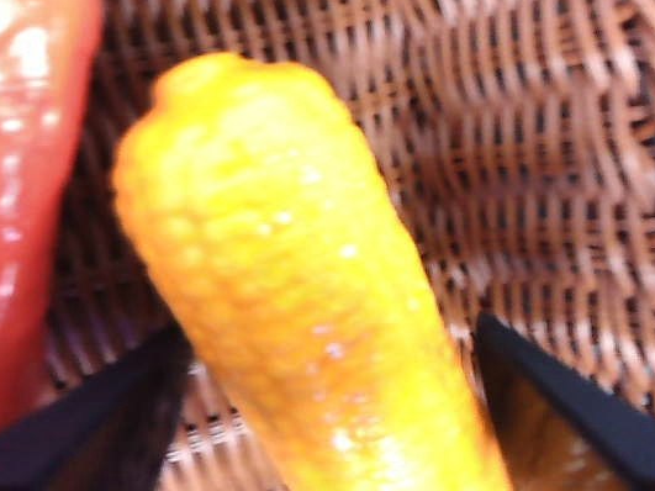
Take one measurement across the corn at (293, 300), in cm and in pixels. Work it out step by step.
Physical size ≈ 4.4 cm
Edge pixels: (194, 347), (413, 245)
Apparent size = √((413 - 194)² + (347 - 245)²) = 242 px
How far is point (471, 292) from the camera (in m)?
0.146
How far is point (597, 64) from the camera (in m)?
0.110
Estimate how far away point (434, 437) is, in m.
0.102
